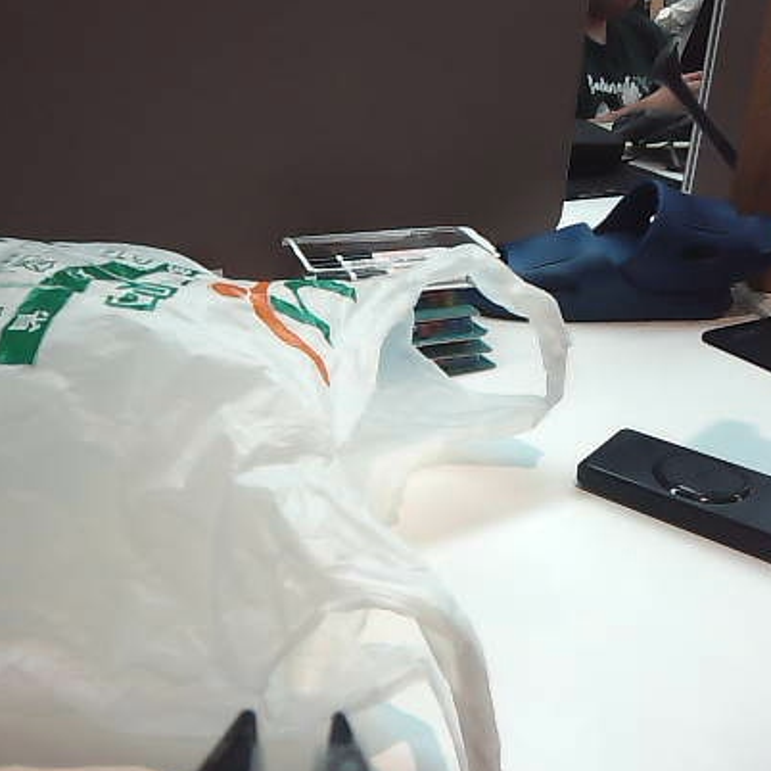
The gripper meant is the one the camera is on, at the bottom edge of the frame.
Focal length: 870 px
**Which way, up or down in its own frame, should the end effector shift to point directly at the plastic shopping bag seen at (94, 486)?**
Down.

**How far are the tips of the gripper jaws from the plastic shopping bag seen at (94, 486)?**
27.6 cm.

